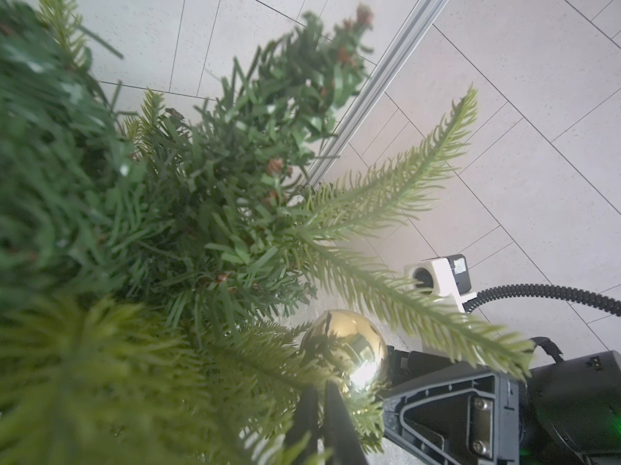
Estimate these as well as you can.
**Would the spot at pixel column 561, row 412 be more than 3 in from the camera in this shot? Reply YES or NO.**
YES.

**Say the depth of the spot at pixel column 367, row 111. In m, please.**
0.599

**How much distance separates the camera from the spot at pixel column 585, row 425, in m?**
0.142

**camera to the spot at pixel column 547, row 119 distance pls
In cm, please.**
41.8

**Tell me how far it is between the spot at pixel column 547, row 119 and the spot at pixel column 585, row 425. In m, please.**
0.455

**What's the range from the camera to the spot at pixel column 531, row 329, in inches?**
19.1

